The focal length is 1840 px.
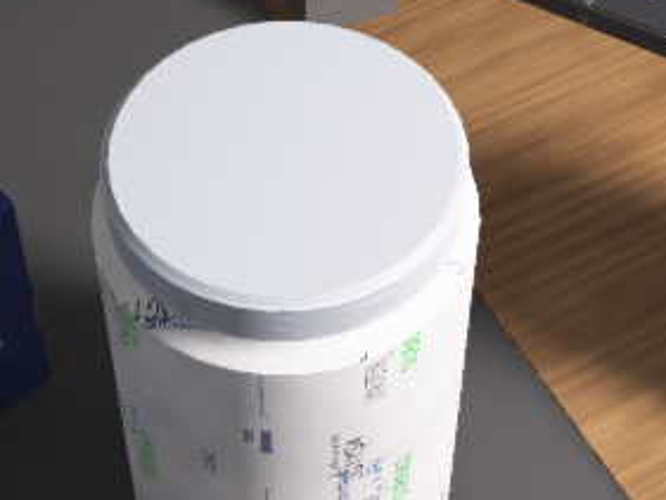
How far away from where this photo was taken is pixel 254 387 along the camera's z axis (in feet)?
1.24

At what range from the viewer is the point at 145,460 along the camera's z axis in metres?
0.43

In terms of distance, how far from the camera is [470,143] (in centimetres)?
55.9

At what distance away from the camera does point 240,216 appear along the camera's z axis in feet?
1.21

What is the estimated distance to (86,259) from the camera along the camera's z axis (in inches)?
21.09

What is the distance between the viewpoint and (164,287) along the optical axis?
366mm

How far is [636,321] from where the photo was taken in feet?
1.71

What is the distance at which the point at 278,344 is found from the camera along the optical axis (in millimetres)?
370

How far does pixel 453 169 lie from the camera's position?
0.38m

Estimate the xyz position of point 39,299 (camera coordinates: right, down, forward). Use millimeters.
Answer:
(-84, 14, 527)
